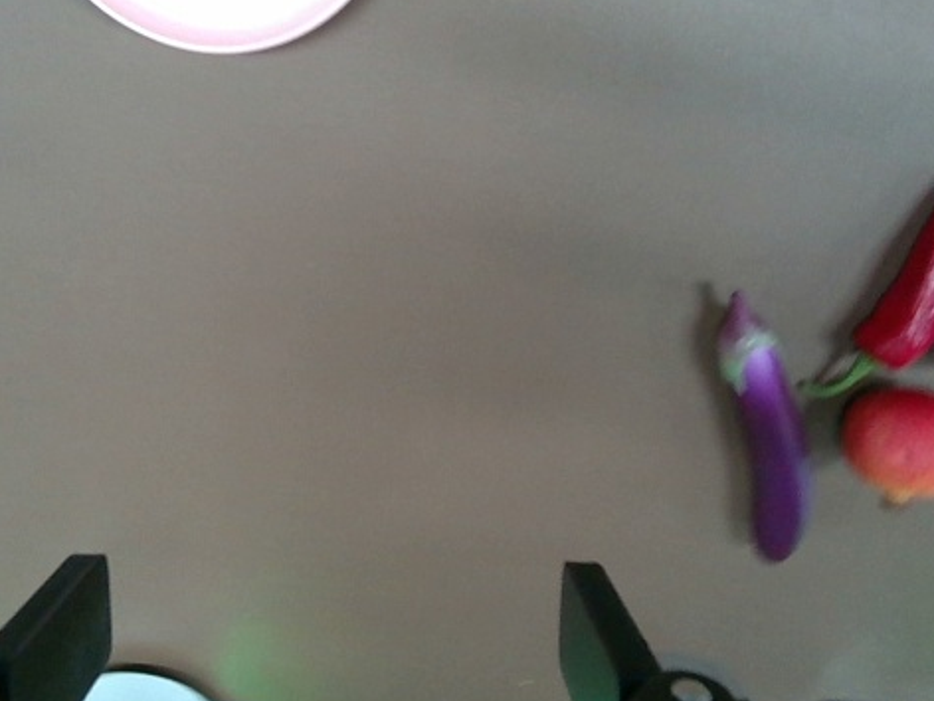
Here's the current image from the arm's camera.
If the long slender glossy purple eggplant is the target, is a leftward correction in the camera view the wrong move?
yes
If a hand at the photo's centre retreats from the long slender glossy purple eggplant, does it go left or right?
left
